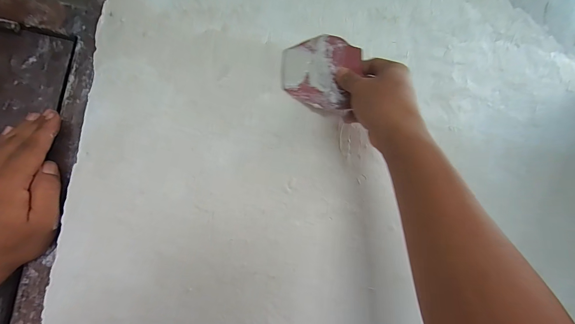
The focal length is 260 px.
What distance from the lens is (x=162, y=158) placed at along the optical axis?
0.283 metres

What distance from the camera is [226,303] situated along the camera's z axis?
0.284 metres

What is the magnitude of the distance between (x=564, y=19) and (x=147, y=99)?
2.412 feet

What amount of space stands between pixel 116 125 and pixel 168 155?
0.199 feet

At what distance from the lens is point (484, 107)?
42.4 centimetres

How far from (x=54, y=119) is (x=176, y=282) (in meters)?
0.214

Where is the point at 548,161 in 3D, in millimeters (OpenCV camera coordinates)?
(442, -1, 439)

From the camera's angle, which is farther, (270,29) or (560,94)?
(560,94)

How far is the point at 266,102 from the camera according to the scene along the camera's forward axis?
1.079 feet

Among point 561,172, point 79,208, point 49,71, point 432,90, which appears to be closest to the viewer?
point 79,208

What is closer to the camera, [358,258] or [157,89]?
[157,89]

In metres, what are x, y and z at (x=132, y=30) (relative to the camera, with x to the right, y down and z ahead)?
(-0.175, -0.148, 0.292)

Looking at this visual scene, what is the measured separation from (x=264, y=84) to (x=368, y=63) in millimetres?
135

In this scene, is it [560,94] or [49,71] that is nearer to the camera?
[49,71]

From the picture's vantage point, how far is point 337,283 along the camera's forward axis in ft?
1.057

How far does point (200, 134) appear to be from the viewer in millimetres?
300

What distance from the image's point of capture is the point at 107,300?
0.253m

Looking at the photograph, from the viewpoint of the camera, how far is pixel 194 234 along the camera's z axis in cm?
28.5

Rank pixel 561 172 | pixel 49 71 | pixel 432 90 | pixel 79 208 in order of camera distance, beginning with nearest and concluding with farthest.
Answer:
pixel 79 208, pixel 49 71, pixel 432 90, pixel 561 172

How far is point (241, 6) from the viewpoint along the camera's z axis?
33.2 cm

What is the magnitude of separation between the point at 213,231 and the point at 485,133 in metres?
0.436

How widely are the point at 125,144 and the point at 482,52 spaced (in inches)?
21.83

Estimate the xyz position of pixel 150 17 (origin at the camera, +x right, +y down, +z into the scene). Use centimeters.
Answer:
(-15.8, -16.7, 30.0)
